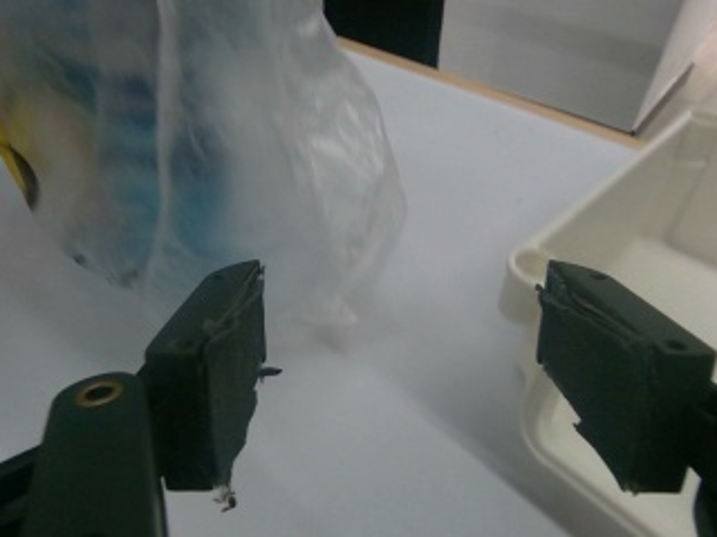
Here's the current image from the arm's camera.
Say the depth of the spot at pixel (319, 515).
~0.194 m

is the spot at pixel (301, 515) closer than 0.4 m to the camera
Yep

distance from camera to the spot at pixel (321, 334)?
~0.259 m

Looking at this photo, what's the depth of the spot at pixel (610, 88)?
~1.566 m

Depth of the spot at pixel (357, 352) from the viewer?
~0.251 m

